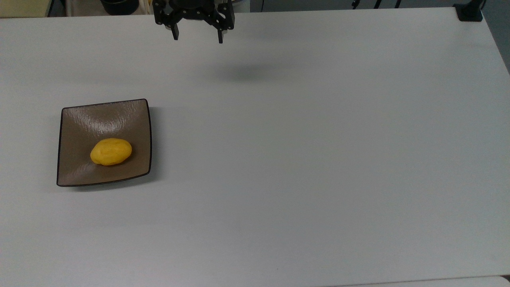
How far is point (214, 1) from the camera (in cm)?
64.7
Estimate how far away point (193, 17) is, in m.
0.67
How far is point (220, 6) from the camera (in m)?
0.65
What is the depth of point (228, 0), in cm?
64.8
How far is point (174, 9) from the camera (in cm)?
65.6
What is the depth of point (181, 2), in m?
0.61
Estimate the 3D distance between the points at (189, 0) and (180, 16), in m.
0.07
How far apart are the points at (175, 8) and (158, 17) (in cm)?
4.5
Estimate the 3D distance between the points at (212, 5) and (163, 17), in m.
0.11
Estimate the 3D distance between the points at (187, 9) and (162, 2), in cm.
4.8
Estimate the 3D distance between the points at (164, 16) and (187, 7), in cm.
9.7
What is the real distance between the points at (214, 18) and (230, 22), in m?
0.03
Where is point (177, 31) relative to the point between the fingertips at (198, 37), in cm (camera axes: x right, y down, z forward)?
-4.2, -1.0, -0.7
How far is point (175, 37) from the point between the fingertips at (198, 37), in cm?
4.5
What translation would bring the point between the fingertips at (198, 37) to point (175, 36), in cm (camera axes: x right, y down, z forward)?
-4.3, 0.1, -1.4
